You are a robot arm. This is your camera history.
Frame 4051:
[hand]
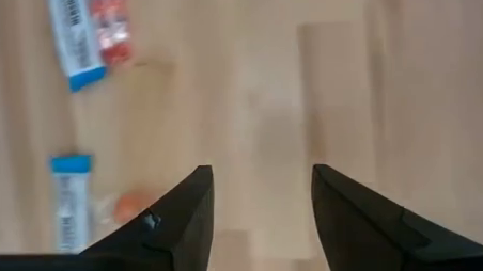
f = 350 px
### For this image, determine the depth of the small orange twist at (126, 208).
Approximately 26.3 centimetres

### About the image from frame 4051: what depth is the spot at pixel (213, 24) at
Approximately 23.6 centimetres

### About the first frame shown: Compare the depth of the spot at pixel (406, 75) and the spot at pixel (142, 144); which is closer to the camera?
The spot at pixel (406, 75)

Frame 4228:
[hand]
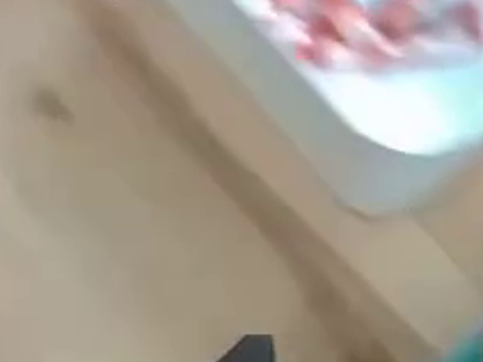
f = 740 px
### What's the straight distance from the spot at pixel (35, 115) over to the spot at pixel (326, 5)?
Approximately 13.4 centimetres

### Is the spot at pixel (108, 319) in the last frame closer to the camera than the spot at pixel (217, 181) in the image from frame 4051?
Nope

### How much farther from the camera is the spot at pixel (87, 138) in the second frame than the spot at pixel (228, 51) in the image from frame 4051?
9.1 centimetres

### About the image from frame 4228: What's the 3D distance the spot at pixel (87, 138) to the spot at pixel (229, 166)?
Approximately 6.1 centimetres

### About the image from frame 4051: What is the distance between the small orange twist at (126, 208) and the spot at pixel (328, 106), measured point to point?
Approximately 16.5 centimetres

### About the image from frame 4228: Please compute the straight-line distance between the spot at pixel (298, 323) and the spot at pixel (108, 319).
Approximately 7.4 centimetres

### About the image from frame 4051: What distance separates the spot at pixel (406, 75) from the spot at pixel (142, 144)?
Approximately 18.5 centimetres

